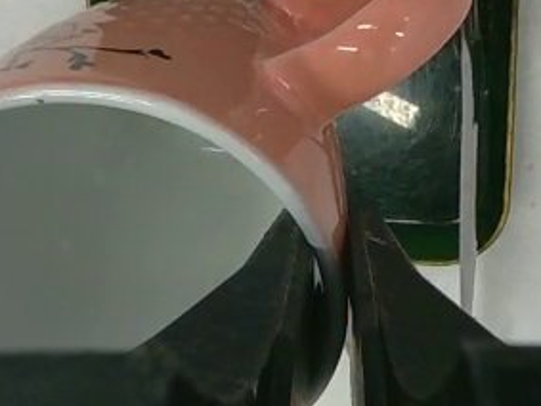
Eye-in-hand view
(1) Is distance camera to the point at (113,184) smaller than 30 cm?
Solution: yep
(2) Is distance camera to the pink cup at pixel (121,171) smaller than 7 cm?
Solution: nope
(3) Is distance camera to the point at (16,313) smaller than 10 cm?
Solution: nope
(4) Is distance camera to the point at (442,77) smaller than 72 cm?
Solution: yep
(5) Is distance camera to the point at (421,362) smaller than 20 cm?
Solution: yep
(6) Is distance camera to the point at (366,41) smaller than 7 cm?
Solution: nope
